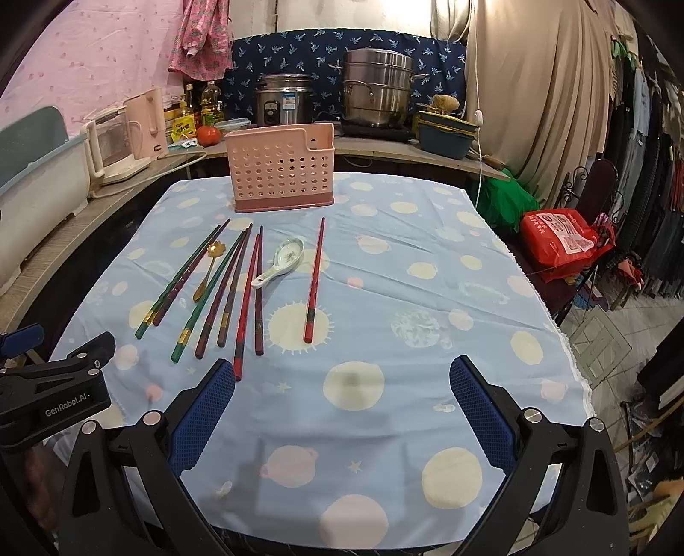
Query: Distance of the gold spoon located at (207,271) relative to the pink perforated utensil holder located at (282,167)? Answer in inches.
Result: Just about 8.5in.
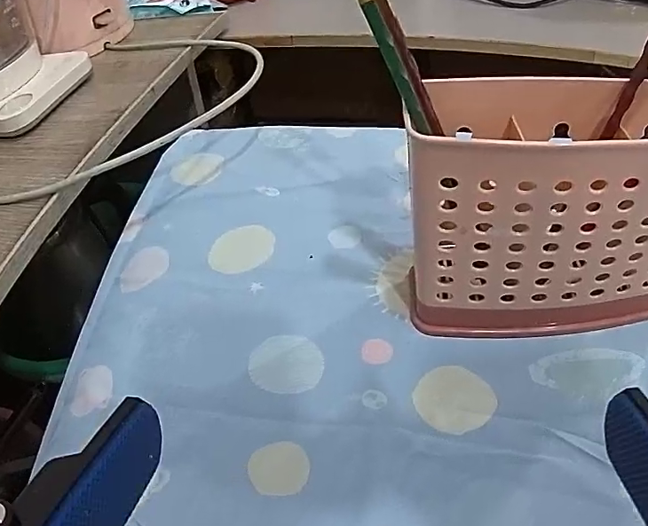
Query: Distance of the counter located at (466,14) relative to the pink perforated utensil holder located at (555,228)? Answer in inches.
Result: Just about 18.2in.
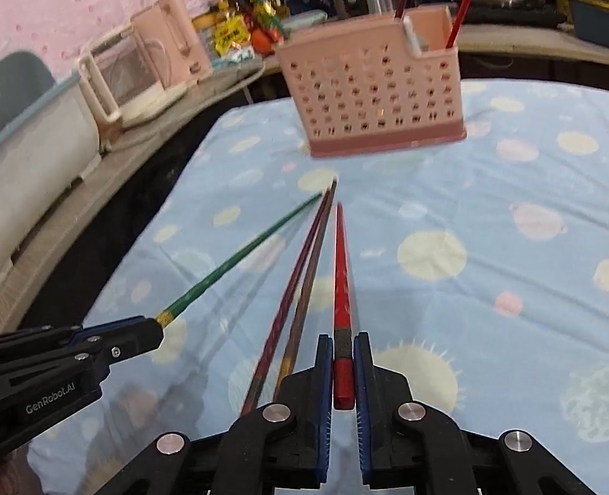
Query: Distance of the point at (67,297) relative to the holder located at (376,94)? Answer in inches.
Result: Just about 29.8in.
